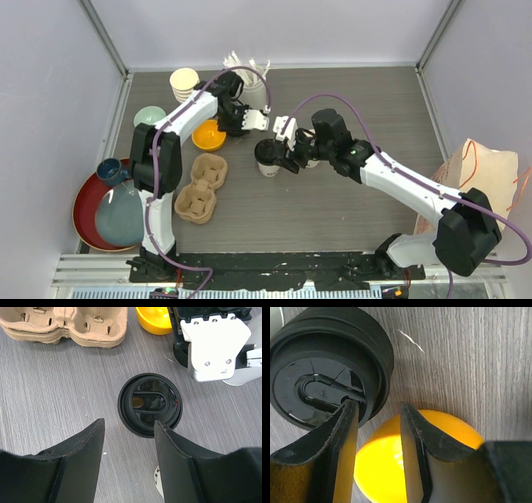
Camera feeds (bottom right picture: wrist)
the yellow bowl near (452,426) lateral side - right
